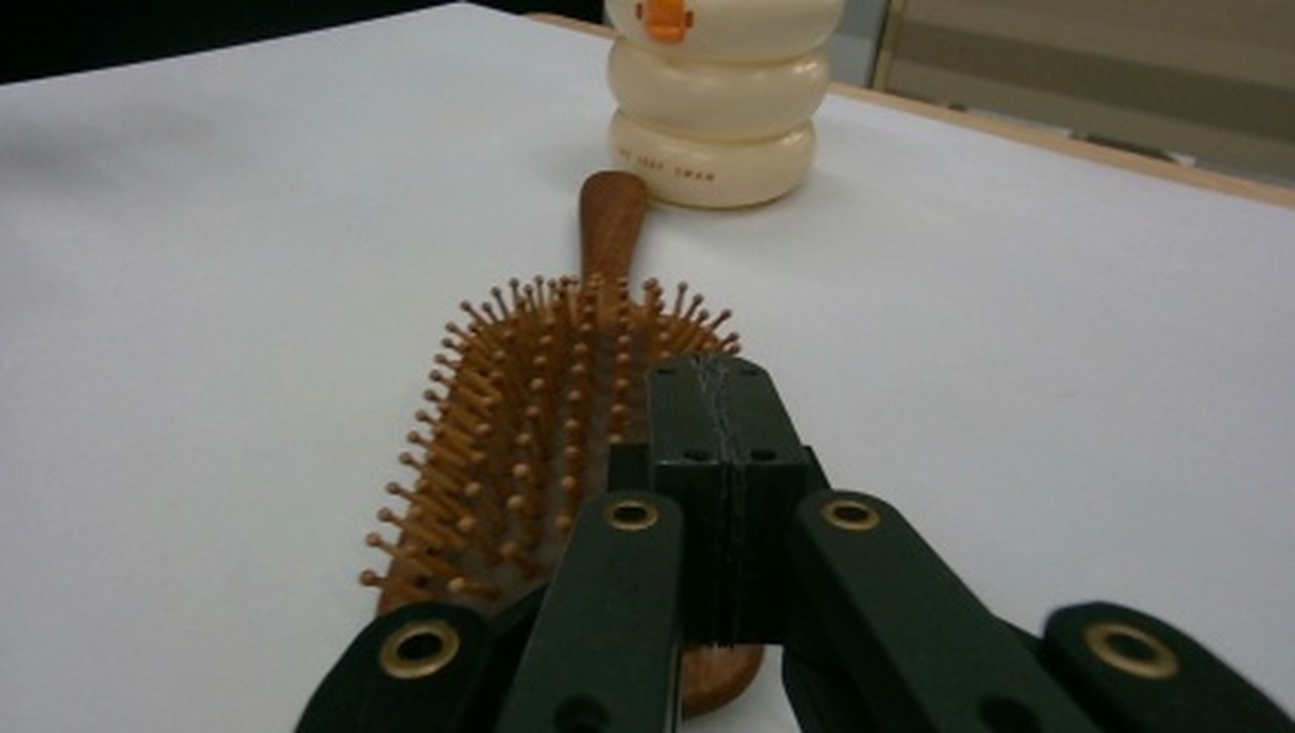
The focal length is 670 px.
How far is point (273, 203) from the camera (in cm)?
31.1
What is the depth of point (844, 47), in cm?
142.2
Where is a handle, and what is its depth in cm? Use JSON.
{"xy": [612, 190], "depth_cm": 29.0}
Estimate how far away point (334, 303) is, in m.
0.249
